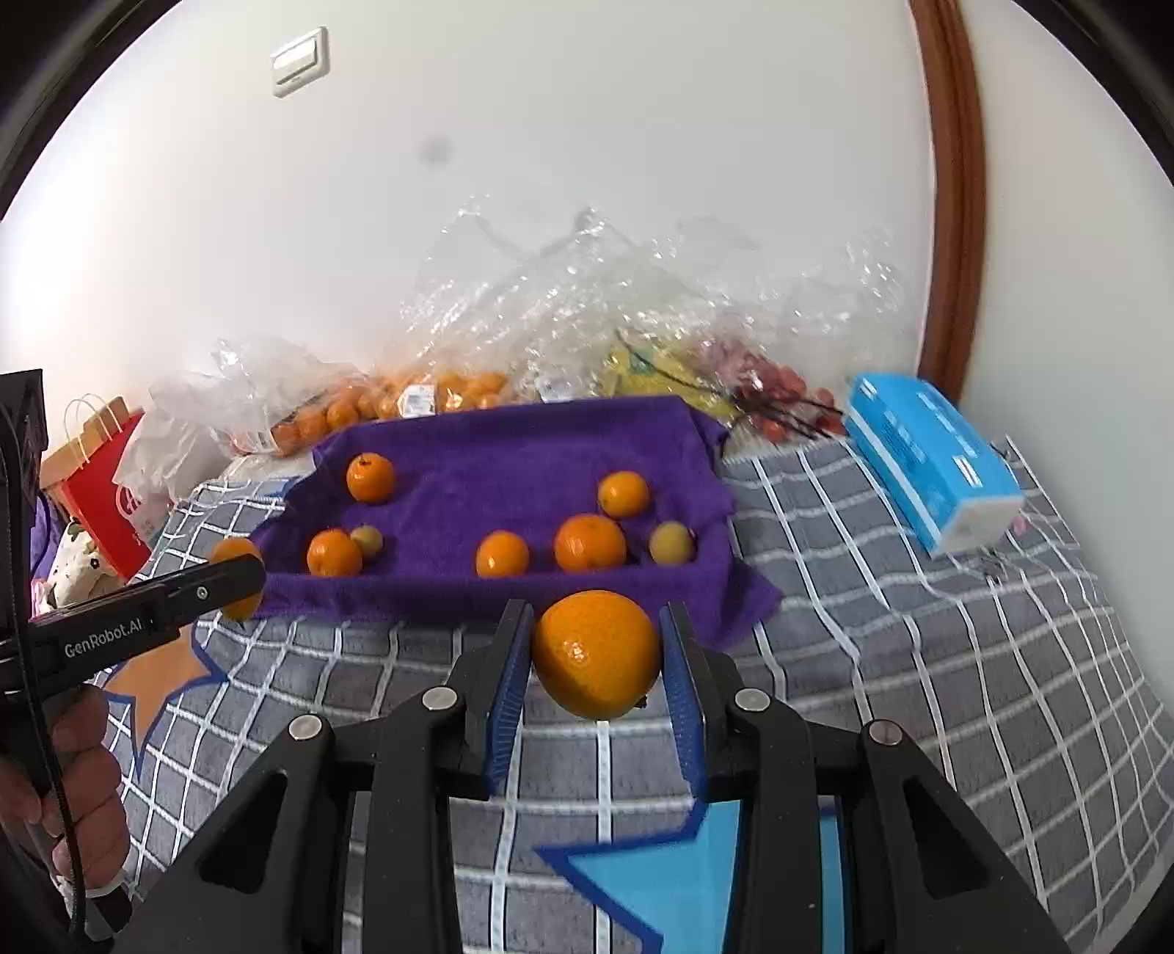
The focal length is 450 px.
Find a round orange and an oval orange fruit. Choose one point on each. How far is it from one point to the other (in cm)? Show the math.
Round orange: at (588, 541), depth ≈ 26.0 cm
Oval orange fruit: at (503, 555), depth ≈ 26.3 cm
Offset in the image plane ≈ 5.1 cm
Depth offset = 26.3 − 26.0 = 0.3 cm
Distance = √(offset in the image plane² + depth offset²) = √(5.1² + 0.3²) = 5.1 cm
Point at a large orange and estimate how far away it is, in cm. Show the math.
Position in the image: (596, 647)
Edges: (554, 604), (638, 701)
Apparent span = √((638 − 554)² + (701 − 604)²) = 128 px
Real span ≈ 3.2 cm
Depth = focal length × real span ÷ apparent span = 450 × 3.2 ÷ 128 = 11.2 cm
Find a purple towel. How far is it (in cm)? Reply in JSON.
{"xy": [527, 468], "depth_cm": 37.7}
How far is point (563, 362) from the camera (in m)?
0.425
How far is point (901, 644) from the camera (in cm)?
18.9
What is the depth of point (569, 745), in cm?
19.3
